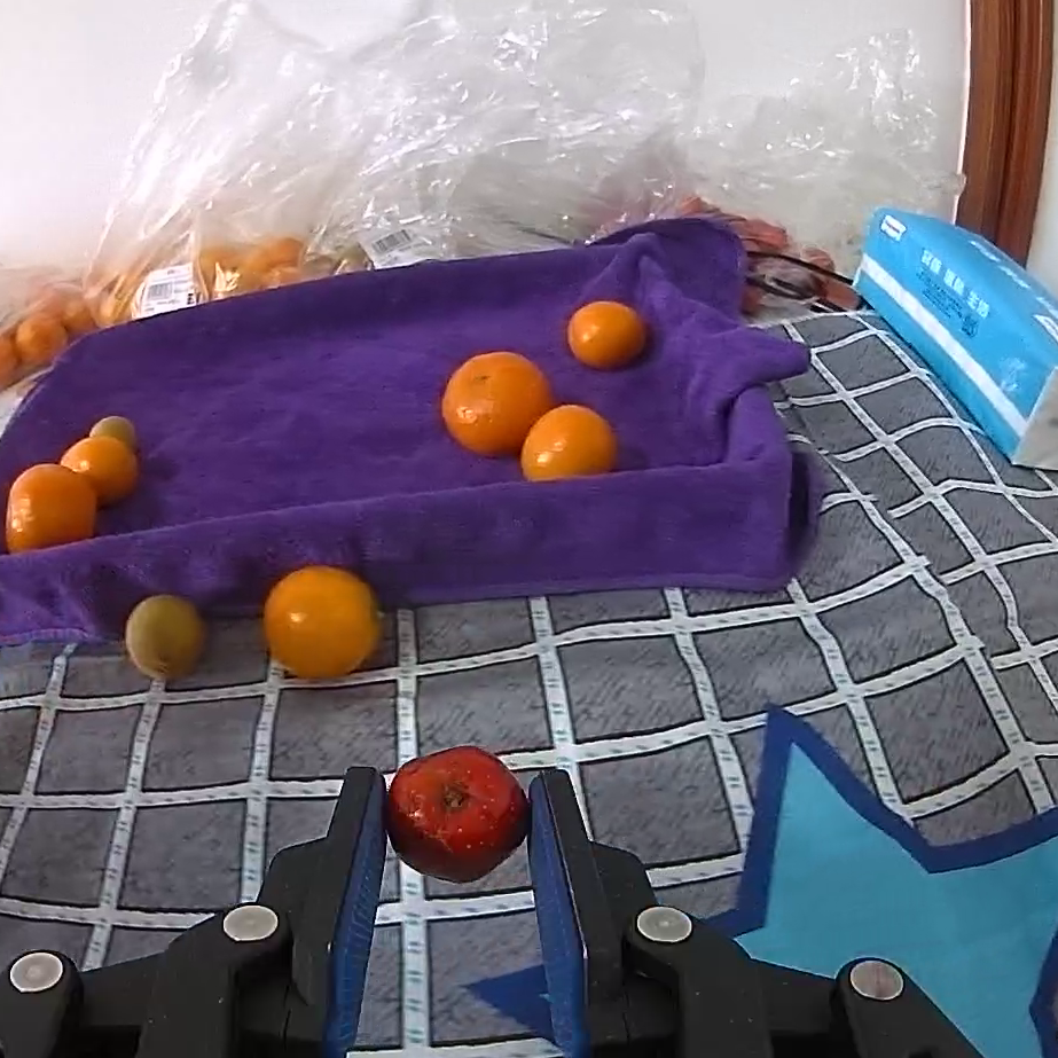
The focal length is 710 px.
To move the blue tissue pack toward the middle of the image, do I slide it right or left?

left

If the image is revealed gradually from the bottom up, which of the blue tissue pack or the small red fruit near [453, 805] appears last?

the blue tissue pack

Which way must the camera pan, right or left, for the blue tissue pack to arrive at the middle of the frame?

right

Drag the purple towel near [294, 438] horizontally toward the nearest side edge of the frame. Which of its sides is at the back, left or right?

right

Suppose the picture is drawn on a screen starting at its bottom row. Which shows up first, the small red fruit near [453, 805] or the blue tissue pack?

the small red fruit

